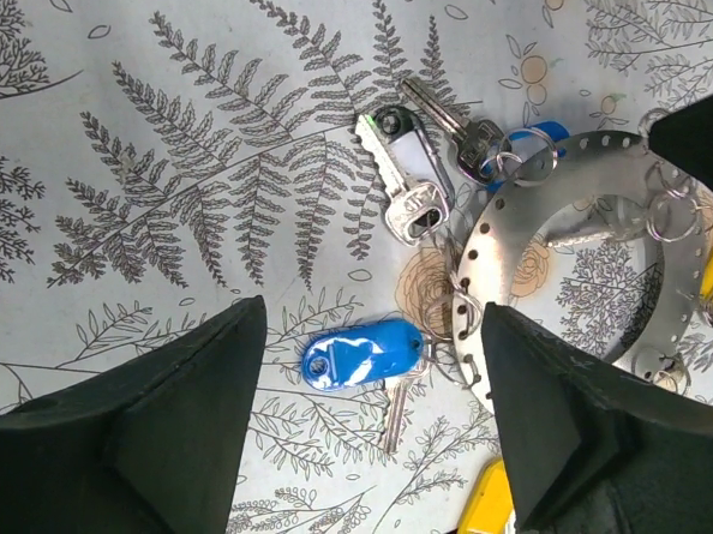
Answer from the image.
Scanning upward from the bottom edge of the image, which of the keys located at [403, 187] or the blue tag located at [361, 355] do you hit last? The keys.
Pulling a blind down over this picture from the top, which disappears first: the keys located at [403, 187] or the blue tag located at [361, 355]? The keys.
